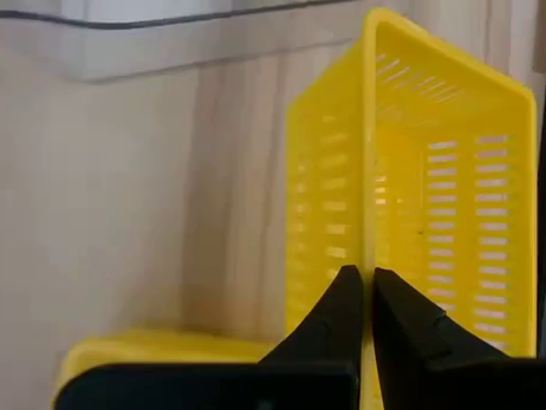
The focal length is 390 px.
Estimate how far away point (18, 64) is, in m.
0.209
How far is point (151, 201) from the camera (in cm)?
23.3
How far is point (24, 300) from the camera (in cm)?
21.4
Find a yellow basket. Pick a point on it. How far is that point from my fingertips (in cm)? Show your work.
Where the fingertips would meet: at (367, 280), depth ≈ 10.9 cm
Yellow basket: at (410, 123), depth ≈ 19.9 cm
Ahead = object depth − fingertip depth = 19.9 − 10.9 = 9.0 cm
Right of the fingertips ≈ 3.1 cm
Down from the fingertips ≈ -6.6 cm
Total distance = √(ahead² + right² + down²) = √(9.0² + 3.1² + (-6.6)²) = 11.6 cm
